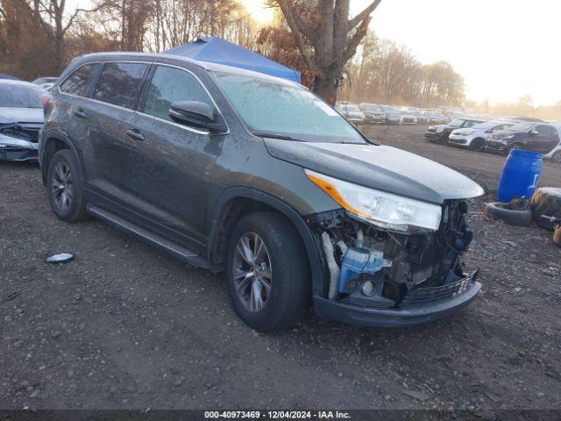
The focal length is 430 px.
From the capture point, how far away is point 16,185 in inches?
246

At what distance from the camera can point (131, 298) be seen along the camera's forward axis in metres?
3.33

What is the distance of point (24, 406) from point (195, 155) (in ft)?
6.14

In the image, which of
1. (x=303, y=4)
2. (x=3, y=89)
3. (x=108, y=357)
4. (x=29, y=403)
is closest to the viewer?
(x=29, y=403)

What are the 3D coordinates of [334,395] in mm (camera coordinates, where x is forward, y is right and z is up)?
(2453, 307, -1051)

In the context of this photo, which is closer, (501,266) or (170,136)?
(170,136)

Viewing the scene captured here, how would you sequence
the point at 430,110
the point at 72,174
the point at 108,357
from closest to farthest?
the point at 108,357
the point at 72,174
the point at 430,110

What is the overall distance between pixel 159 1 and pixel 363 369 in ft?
85.8

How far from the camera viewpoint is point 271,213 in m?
2.86

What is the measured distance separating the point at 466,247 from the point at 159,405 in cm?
228

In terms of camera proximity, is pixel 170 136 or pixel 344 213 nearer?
pixel 344 213

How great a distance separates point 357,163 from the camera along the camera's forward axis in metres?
2.78

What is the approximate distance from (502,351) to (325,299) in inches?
58.2

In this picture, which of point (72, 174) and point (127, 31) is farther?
point (127, 31)

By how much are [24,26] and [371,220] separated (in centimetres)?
3696

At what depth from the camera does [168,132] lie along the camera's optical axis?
345 cm

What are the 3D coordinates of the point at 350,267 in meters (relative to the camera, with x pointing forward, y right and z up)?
(2.57, 0.42, -0.34)

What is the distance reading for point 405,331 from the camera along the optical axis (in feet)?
10.4

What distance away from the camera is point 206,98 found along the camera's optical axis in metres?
3.34

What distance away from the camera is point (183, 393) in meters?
2.37

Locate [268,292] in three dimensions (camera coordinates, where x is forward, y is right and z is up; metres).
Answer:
(2.82, -0.08, -0.54)

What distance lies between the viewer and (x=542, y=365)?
2.95 m

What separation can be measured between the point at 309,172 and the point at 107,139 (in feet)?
7.49
